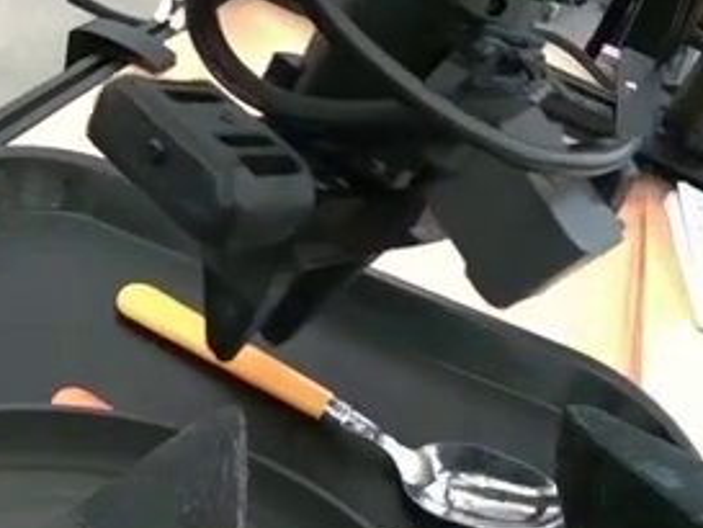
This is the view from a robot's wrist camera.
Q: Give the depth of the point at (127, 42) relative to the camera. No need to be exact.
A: The point at (127, 42) sits about 20 inches away.
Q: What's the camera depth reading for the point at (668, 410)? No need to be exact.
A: That's 16 inches.
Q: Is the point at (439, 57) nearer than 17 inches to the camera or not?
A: yep
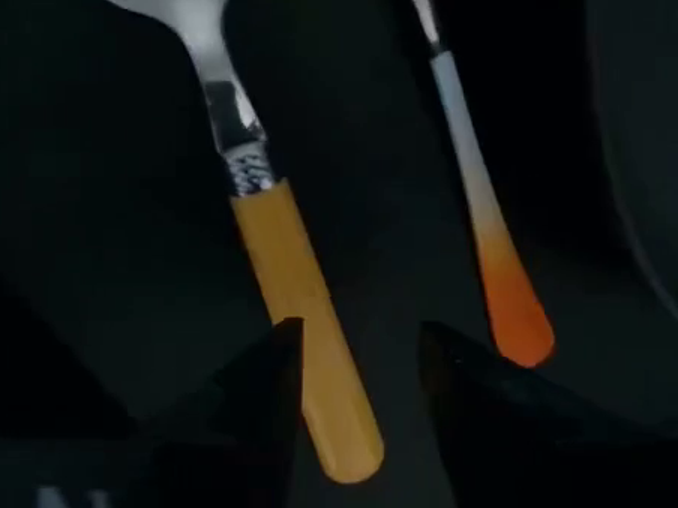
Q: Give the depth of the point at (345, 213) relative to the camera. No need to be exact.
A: The point at (345, 213) sits about 5 inches away.
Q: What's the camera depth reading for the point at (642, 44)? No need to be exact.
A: That's 5 inches.
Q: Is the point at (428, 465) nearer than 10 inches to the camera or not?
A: yep
